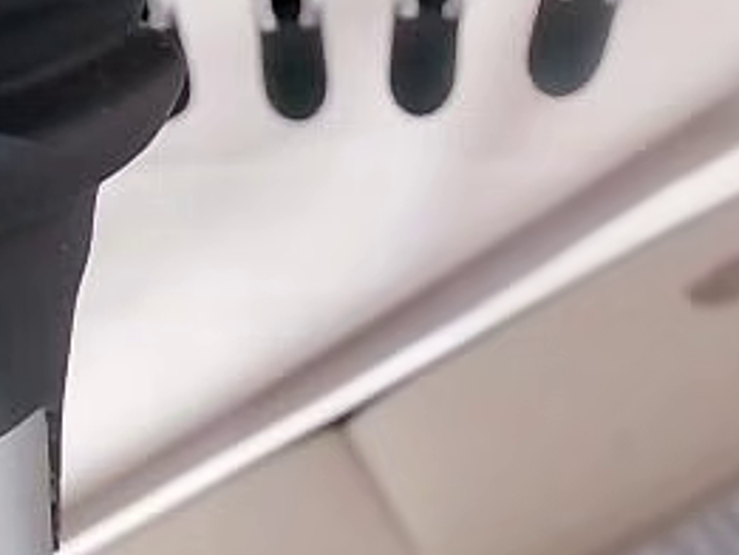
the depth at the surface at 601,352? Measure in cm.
The surface at 601,352 sits about 30.7 centimeters away.
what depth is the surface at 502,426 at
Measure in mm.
Maybe 302 millimeters.
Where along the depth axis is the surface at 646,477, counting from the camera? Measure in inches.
Somewhere near 12.1 inches.
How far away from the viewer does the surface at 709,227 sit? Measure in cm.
31.4 centimeters from the camera.
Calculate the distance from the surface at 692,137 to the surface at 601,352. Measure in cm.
Around 7.4 centimeters.
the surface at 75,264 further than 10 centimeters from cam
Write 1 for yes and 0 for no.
0
